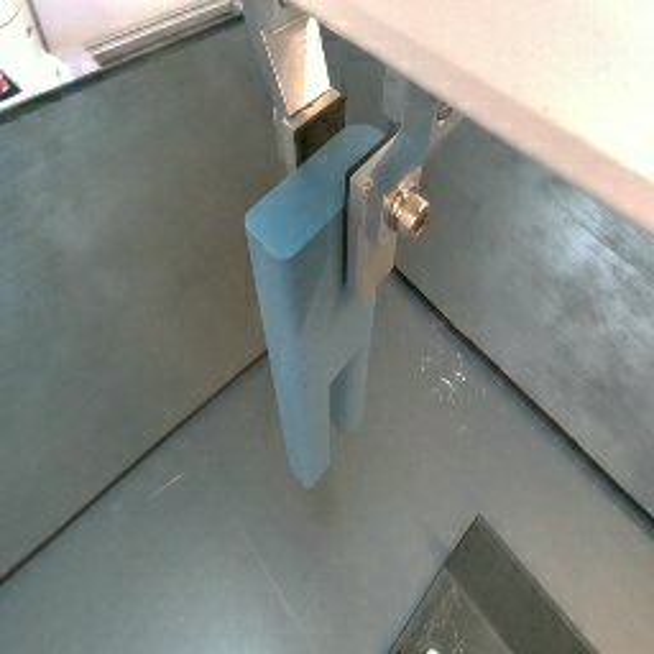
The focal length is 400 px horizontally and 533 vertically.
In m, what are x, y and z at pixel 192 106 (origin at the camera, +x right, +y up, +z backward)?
(-0.106, 0.139, -0.334)

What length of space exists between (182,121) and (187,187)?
4.1cm

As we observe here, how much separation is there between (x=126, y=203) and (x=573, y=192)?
386 millimetres

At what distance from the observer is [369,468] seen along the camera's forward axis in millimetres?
339

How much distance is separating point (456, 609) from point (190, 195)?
318 millimetres

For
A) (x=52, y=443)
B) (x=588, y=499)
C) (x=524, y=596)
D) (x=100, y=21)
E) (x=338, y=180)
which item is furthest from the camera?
(x=100, y=21)

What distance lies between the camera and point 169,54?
12.73 inches

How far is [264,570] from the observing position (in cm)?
29.8

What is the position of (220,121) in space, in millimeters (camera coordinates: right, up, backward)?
(-86, 135, -346)

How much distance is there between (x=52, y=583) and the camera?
287mm

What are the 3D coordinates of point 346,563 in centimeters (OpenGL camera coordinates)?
(2.0, -13.5, -30.3)

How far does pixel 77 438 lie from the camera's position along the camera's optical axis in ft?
0.988

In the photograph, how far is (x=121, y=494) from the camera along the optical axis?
0.319m

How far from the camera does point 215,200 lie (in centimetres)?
34.7

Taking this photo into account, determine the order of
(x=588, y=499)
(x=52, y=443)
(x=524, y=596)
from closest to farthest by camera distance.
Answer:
(x=524, y=596) → (x=52, y=443) → (x=588, y=499)

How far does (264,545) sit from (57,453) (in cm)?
16.3

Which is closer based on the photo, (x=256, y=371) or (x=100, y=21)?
(x=256, y=371)

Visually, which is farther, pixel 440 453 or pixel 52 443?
pixel 440 453

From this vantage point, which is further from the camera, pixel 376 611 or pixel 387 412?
pixel 387 412

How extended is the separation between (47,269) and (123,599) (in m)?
0.187

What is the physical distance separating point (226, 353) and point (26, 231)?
6.40 inches

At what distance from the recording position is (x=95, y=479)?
309mm

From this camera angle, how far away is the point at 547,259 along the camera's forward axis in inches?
14.40
